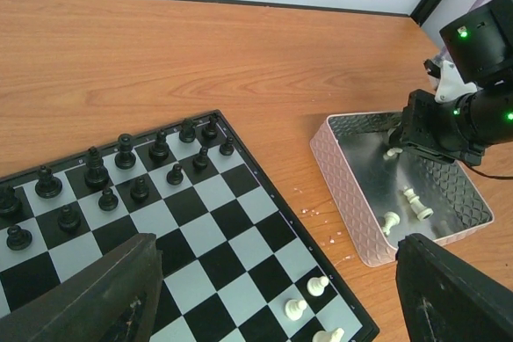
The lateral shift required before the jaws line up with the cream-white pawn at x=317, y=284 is 3.5 cm right.
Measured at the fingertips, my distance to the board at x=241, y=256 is 22.9 cm.
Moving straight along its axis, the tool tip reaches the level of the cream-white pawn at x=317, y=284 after 14.8 cm.
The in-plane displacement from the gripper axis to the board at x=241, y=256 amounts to 3.4 cm left and 15.9 cm down.
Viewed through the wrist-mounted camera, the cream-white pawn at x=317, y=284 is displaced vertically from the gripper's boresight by 17.9 cm down.
